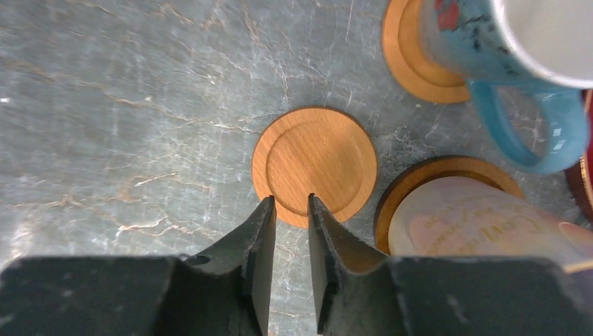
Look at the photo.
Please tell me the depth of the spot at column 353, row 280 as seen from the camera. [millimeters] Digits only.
44
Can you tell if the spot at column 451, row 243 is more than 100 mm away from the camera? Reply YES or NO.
YES
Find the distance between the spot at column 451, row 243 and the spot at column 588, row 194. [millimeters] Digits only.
131
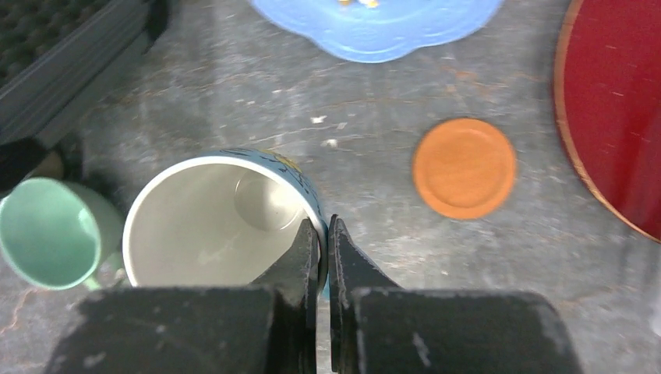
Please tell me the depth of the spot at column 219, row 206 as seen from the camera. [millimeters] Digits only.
183
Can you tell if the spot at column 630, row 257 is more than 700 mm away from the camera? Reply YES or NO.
NO
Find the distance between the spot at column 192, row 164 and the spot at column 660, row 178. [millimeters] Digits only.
376
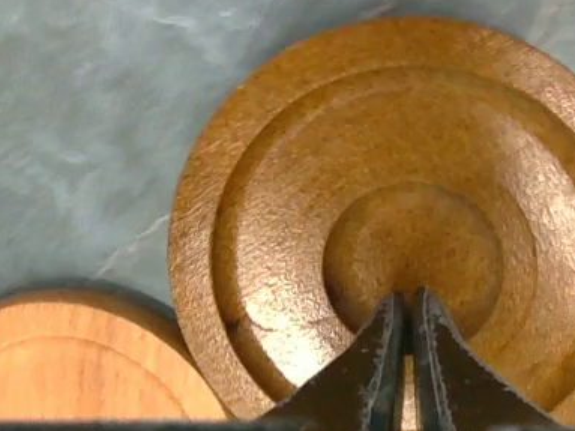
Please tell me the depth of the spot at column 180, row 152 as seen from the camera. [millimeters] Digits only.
158
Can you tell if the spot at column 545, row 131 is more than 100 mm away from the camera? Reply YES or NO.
YES
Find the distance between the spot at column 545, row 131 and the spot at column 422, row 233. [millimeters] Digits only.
35
